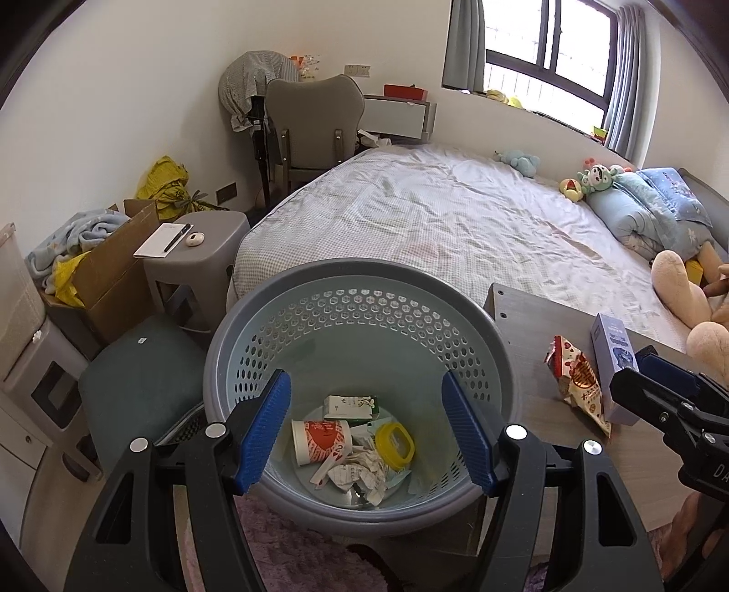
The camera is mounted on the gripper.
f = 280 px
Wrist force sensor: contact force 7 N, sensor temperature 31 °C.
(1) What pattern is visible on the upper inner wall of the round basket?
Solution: Rows of small holes
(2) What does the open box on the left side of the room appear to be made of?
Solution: Brown cardboard
(3) The bed at (456, 219): how much farther than the red-and-white paper cup at (321, 441)?
Solution: 0.336 m
(4) How far are the yellow lid at (394, 445) and the small carton at (351, 406) from each other?
Solution: 0.093 m
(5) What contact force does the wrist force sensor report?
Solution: The wrist force sensor reports a contact force of 7 N.
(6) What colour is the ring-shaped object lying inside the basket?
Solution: The ring-shaped object is yellow.
(7) Of the chair at (315, 128) and the grey perforated waste basket at (255, 328), which lies nearer to the camera?
Solution: The grey perforated waste basket
